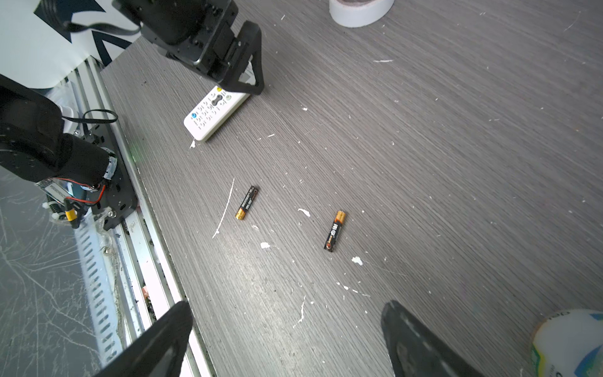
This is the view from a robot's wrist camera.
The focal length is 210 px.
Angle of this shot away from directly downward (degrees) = 21 degrees
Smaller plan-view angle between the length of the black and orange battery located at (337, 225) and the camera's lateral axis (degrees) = 66 degrees
